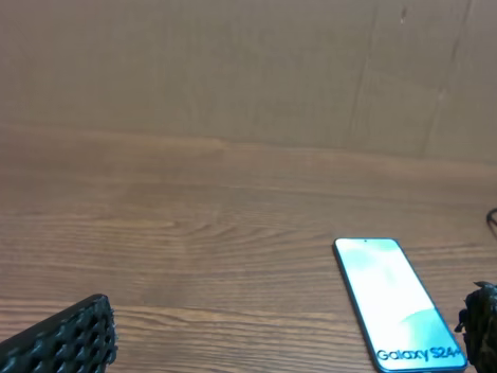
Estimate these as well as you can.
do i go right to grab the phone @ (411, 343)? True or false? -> true
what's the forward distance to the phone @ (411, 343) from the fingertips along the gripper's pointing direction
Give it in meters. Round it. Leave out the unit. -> 0.12
